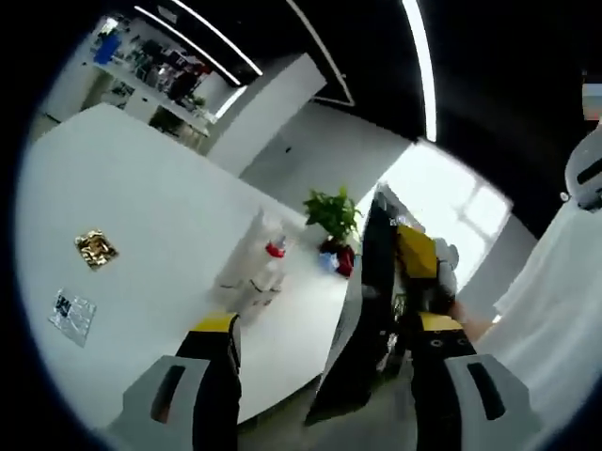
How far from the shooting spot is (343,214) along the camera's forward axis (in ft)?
3.705

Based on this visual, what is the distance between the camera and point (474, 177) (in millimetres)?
2009

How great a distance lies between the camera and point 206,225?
46.8cm

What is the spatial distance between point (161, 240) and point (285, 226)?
79.3 cm

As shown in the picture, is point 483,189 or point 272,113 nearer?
point 483,189

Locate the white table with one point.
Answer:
[142,216]

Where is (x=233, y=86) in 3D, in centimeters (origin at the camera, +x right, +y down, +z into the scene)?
(-253.1, -419.3, 421.2)

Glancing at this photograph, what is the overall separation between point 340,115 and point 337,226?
2.880m

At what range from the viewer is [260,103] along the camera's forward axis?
7.331 ft

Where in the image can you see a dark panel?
(362,318)

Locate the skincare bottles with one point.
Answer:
(260,264)

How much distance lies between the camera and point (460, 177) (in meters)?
2.103

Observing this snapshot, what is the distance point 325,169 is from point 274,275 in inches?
110.97

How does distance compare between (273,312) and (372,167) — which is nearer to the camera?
(273,312)

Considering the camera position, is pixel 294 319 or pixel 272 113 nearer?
pixel 294 319

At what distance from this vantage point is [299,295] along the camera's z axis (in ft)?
1.789

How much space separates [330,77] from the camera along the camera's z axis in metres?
2.612

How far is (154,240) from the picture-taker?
0.271 metres

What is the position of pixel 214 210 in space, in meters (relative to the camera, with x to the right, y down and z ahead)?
(-0.341, -0.067, 0.573)

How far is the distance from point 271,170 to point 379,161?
72.19 inches
